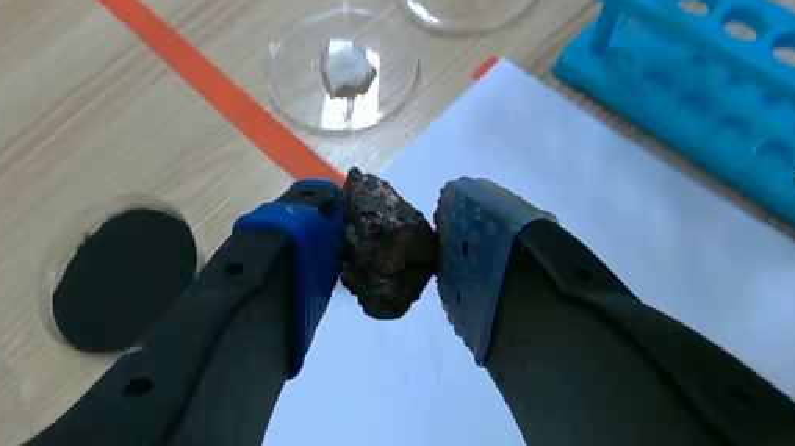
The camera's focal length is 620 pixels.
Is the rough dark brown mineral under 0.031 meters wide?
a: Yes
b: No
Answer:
a
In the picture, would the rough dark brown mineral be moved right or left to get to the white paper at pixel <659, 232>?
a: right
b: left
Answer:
a
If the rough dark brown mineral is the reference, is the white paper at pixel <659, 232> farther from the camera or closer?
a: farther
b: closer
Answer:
a
